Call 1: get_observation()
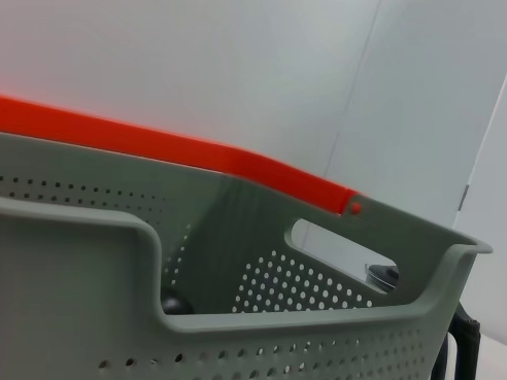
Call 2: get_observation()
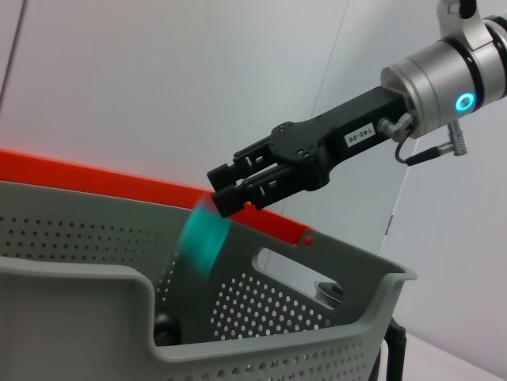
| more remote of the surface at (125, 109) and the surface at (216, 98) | the surface at (216, 98) |
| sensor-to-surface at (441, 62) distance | 34.4 cm |
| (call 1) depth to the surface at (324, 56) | 62.6 cm |
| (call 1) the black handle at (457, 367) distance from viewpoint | 54.7 cm |
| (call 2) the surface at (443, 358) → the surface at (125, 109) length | 70.4 cm |
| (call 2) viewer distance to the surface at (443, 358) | 84.7 cm |
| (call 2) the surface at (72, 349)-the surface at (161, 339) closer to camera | the surface at (72, 349) |
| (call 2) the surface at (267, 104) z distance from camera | 59.2 cm |
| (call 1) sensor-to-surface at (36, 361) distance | 19.6 cm |
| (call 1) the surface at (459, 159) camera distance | 93.4 cm |
